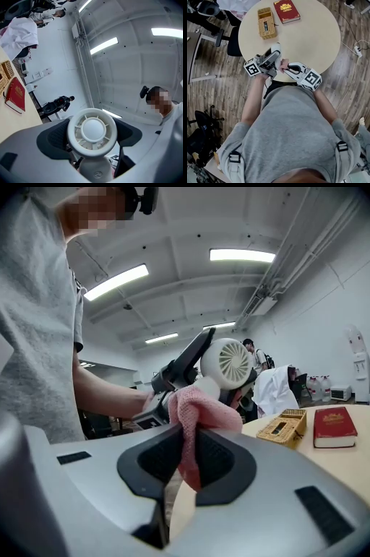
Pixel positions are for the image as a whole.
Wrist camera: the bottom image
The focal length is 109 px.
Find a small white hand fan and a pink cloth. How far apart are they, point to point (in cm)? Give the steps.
Small white hand fan: at (230, 363), depth ≈ 13.4 cm
Pink cloth: at (198, 416), depth ≈ 9.9 cm
Gap across the image ≈ 6.7 cm
Depth gap = 13.4 - 9.9 = 3.5 cm
Straight-line distance = sqrt(gap across the image^2 + depth gap^2) = sqrt(6.7^2 + 3.5^2) = 7.6 cm
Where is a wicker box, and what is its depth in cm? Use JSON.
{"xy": [285, 428], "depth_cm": 31.7}
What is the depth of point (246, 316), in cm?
360.4
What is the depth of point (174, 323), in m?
3.963
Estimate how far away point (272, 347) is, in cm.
344.1
